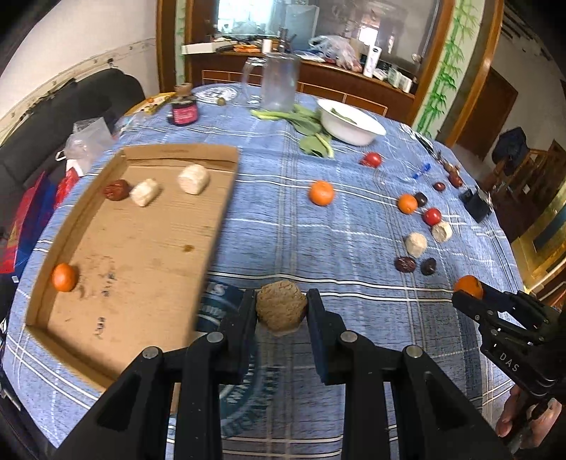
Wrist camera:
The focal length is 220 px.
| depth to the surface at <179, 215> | 23.5 cm |
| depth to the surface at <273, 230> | 24.4 cm |
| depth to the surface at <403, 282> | 22.5 cm |
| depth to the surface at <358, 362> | 6.0 cm |
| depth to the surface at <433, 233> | 27.6 cm |
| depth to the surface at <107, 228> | 20.8 cm |
